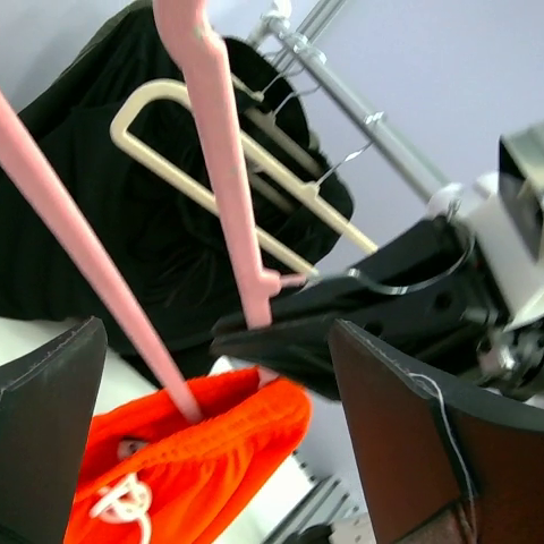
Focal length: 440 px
Identify whether the shorts at (202,455) is left or right of the gripper in the image.
=> left
Quick check: fingertips to the shorts at (202,455), along the approach axis, how far? [cm] A rough figure will do.
=> around 2 cm
